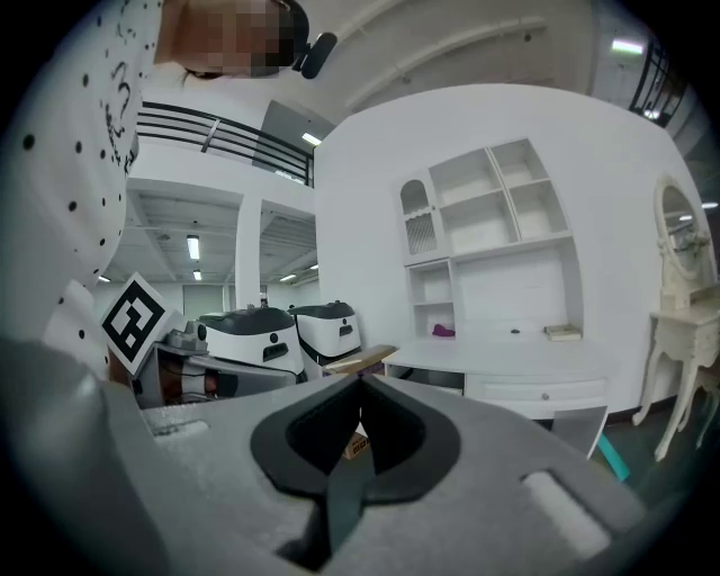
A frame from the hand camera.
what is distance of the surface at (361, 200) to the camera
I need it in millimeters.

1648 mm

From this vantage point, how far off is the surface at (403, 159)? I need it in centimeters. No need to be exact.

130 cm

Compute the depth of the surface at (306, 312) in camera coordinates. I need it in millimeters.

1273 mm

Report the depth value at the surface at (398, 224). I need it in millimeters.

1102 mm

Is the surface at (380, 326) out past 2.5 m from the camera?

No

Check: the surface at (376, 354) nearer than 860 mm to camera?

No

